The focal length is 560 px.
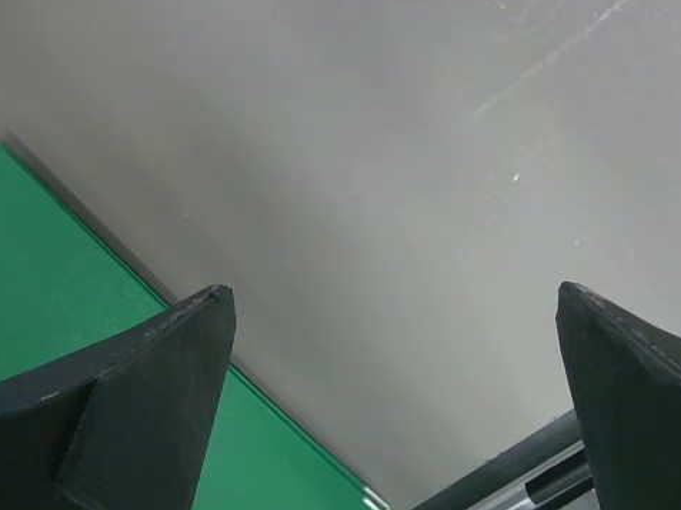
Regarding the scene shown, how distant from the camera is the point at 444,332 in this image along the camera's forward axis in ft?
1.067

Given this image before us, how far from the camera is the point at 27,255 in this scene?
306 mm

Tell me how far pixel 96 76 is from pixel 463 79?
0.187 m

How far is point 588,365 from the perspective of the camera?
0.396ft

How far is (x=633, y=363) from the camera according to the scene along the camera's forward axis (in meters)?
0.097

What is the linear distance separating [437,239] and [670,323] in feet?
0.488

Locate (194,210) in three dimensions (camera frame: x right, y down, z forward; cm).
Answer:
(-7.9, -2.4, 31.1)

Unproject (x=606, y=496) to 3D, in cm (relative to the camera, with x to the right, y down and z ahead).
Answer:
(5.5, 5.0, 11.3)

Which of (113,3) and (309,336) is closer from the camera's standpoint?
(113,3)

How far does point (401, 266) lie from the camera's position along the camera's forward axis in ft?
1.027

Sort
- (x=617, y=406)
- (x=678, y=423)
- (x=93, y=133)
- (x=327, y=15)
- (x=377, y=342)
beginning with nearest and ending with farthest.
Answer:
(x=678, y=423) < (x=617, y=406) < (x=327, y=15) < (x=93, y=133) < (x=377, y=342)

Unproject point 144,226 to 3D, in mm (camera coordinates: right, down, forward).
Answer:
(-107, -16, 316)

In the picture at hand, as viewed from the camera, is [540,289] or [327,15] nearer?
[327,15]

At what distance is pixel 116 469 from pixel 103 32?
0.251m

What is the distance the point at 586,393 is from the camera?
0.123 m

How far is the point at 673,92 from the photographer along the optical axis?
268 millimetres

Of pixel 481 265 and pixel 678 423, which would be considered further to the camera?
pixel 481 265

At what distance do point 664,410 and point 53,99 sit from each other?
1.010 ft

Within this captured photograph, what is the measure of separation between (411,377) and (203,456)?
219 millimetres

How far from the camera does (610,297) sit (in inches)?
12.21

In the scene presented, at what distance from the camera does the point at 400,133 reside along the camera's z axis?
287mm

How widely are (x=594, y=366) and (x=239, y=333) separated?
0.246 metres

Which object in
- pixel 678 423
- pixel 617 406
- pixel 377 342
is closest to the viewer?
pixel 678 423
